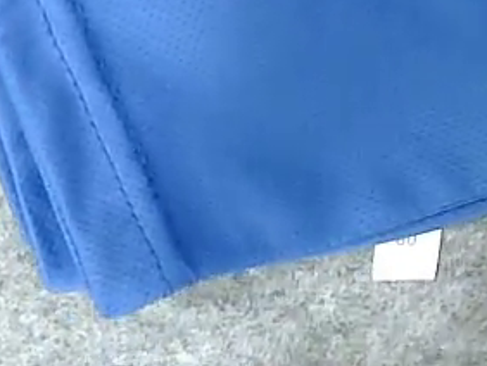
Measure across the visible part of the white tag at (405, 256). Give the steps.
Real size ≈ 1.4 cm
Endpoints: (374, 258), (440, 255)
Apparent size = √((440 − 374)² + (258 − 255)²) = 66 px
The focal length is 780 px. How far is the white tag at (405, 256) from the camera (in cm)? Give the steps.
Depth = focal length × real size / apparent size = 780 × 1.4 / 66 = 16.5 cm
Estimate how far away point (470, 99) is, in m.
0.158
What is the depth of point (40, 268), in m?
0.174
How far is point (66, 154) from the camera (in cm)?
16.1
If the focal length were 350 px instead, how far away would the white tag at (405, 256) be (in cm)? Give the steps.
Depth = focal length × real size / apparent size = 350 × 1.4 / 66 = 7.4 cm
